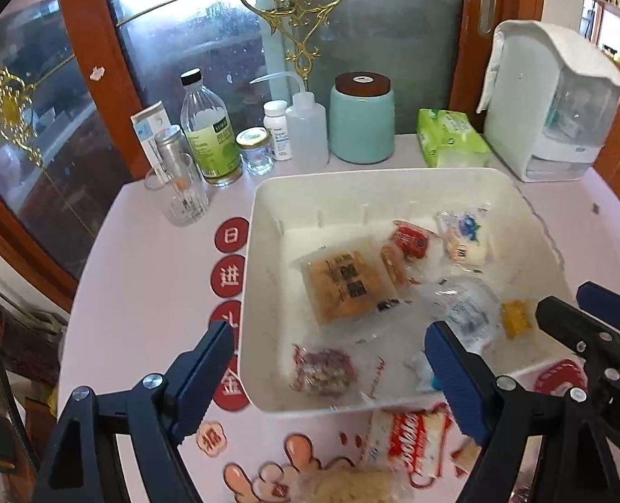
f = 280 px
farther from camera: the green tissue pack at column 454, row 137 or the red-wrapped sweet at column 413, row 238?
the green tissue pack
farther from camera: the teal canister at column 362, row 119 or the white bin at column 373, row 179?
the teal canister
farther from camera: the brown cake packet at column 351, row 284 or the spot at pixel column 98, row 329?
the spot at pixel column 98, row 329
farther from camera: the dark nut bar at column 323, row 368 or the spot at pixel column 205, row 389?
the dark nut bar at column 323, row 368
